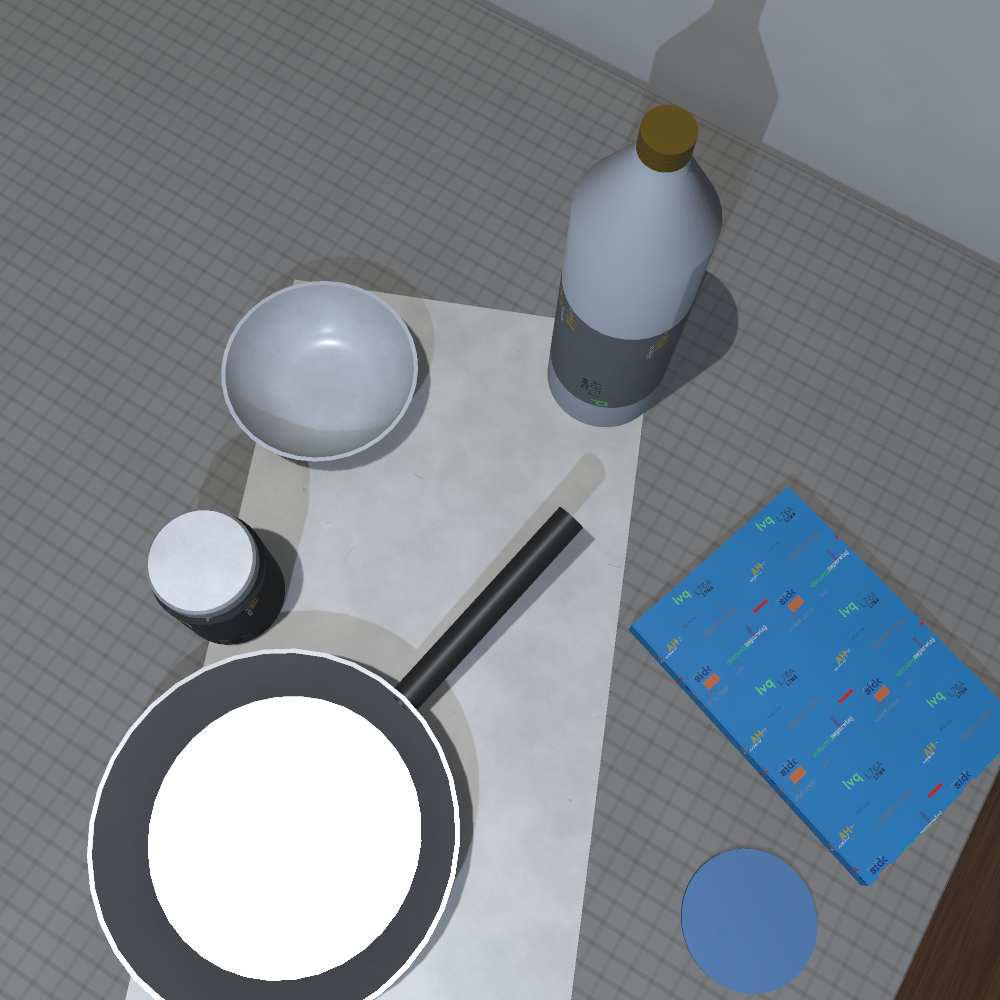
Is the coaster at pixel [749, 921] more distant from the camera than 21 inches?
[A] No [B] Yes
B
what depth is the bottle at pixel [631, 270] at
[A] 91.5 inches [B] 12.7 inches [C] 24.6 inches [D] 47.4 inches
C
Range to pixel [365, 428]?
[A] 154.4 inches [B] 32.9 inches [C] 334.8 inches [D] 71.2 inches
B
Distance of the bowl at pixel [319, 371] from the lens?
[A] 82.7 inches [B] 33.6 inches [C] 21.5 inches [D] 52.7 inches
B
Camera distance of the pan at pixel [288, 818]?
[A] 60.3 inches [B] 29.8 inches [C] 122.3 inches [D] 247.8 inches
B
